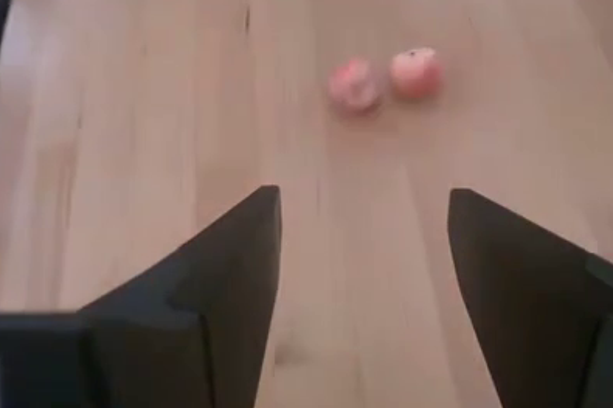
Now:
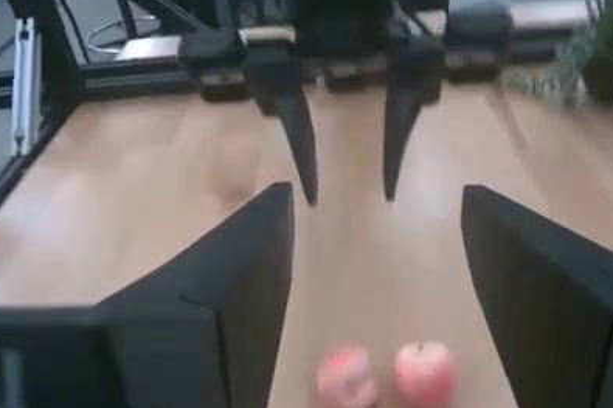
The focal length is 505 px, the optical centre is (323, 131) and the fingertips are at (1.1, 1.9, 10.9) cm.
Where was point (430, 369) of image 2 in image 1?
[420, 70]
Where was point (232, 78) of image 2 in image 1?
out of view
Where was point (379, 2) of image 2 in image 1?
out of view
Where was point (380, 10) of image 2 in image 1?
out of view
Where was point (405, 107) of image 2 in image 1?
out of view
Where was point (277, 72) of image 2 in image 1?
out of view
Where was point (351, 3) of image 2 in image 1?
out of view
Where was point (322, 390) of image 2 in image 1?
[333, 93]
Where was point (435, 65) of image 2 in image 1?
out of view
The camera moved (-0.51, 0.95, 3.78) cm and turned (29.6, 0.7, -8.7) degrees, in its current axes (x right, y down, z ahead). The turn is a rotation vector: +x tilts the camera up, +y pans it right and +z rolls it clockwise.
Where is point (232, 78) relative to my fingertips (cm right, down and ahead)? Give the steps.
Match in image 1: out of view, so can't triangulate
Depth by eye ≈ 29.8 cm
Right of the camera = (x - centre x) × depth / focal length = (232 - 323) × 29.8 / 505 = -5.4 cm
Down from the camera = (y - centre y) × depth / focal length = (78 - 131) × 29.8 / 505 = -3.1 cm
Offset = (right, down, depth) - fingertips = (-5.4, -3.1, 29.8) - (1.1, 1.9, 10.9) = (-6.5, -5.0, 18.9) cm
If I closed now, would that point be between the fingertips? no
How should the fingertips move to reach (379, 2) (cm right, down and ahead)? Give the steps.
Match in image 1: out of view, so can't triangulate
Depth by eye ≈ 27.2 cm
Right of the camera = (x - centre x) × depth / focal length = (379 - 323) × 27.2 / 505 = 3.0 cm
Down from the camera = (y - centre y) × depth / focal length = (2 - 131) × 27.2 / 505 = -6.9 cm
Offset = (right, down, depth) - fingertips = (3.0, -6.9, 27.2) - (1.1, 1.9, 10.9) = (1.9, -8.8, 16.3) cm
If I closed now, would that point be between the fingertips? no
